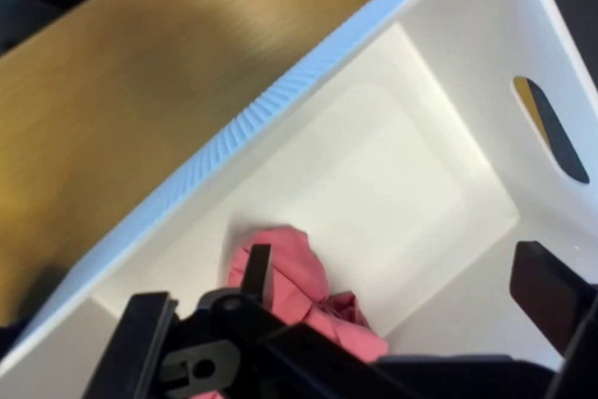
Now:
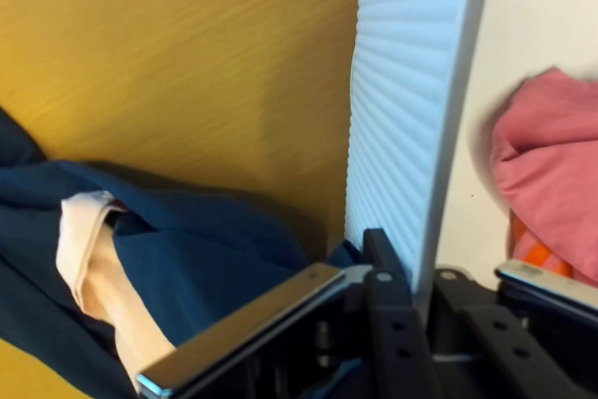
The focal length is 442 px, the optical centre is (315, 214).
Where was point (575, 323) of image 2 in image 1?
on the gripper
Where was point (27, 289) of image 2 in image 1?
out of view
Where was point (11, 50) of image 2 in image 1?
out of view
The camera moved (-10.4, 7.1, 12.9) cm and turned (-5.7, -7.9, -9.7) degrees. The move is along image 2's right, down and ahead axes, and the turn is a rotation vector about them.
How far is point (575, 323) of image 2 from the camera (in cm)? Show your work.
Same point in image 1: it moves with the camera, so can't triangulate
Depth by eye ≈ 11.3 cm
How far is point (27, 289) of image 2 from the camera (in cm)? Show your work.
Same point in image 1: out of view, so can't triangulate
Depth by eye ≈ 32.9 cm
